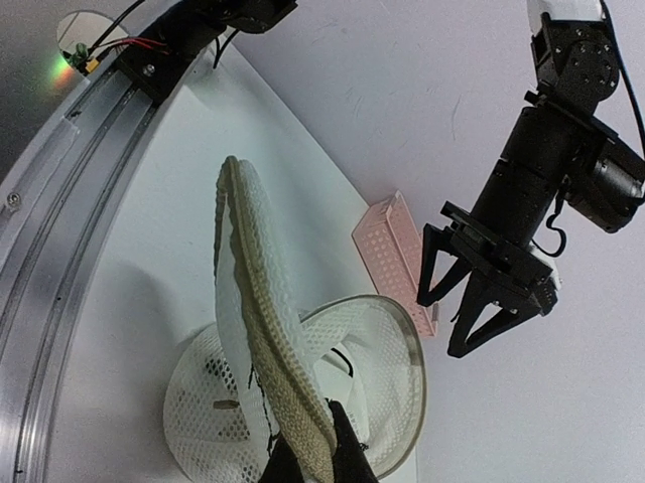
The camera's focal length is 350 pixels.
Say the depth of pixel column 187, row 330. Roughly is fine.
280 mm.

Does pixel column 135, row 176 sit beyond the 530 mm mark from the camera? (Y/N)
N.

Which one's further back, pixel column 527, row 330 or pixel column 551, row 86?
Pixel column 527, row 330.

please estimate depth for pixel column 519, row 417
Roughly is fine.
590 mm.

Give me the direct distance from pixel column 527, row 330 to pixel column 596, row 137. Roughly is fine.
623 mm.

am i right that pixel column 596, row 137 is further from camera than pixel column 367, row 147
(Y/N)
N.

